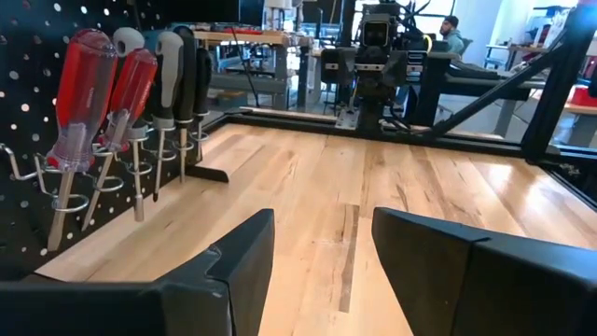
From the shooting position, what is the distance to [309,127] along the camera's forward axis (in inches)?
29.89

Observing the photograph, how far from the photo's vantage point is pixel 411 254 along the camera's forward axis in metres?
0.082

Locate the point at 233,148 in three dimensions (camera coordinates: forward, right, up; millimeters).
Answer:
(631, -140, 46)

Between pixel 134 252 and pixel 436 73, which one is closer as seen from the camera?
pixel 134 252

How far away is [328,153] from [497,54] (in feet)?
13.248

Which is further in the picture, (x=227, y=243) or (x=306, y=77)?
(x=306, y=77)

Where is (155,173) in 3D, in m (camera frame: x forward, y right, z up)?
(0.377, -0.182, -0.002)

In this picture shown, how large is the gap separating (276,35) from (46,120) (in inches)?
78.21

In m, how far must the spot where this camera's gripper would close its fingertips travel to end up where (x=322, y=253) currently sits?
0.252

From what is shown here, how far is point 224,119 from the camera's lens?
783 mm

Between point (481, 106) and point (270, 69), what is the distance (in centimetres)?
214.7

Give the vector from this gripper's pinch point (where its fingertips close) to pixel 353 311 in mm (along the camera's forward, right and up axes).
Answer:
(169, 38, -110)

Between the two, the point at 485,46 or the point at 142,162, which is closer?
the point at 142,162

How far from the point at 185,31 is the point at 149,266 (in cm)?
25.8

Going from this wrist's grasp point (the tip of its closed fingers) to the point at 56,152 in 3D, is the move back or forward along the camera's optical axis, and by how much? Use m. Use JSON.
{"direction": "forward", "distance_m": 0.112}

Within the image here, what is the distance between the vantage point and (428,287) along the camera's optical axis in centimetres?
7.4

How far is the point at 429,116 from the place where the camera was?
121.9 centimetres

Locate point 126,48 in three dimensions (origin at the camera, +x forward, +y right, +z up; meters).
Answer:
(0.265, -0.154, 0.109)

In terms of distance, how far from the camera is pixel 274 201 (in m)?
0.448

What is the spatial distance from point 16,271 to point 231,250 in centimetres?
30.4

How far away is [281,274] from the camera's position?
31.5cm

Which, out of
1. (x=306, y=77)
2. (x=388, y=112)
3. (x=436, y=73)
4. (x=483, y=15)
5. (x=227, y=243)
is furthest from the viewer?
(x=483, y=15)

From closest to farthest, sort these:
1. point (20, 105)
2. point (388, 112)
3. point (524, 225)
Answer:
1. point (20, 105)
2. point (524, 225)
3. point (388, 112)

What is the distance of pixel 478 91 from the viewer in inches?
44.49

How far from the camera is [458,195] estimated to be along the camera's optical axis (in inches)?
19.55

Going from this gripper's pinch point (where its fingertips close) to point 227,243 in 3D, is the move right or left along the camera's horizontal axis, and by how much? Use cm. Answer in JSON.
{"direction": "left", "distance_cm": 2.9}

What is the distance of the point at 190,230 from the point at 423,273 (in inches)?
13.60
